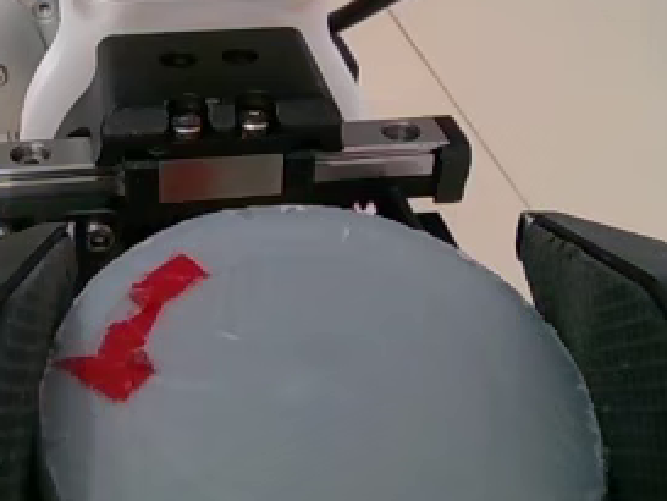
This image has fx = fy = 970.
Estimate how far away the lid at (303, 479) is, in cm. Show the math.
Physical size ≈ 4.4 cm
Endpoints: (45, 479), (604, 479)
Size in the image = 604 - 45 = 559 px
Depth = focal length × physical size / size in the image = 970 × 4.4 / 559 = 7.6 cm
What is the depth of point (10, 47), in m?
0.210
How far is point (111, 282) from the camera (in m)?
0.091
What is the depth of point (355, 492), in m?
0.073
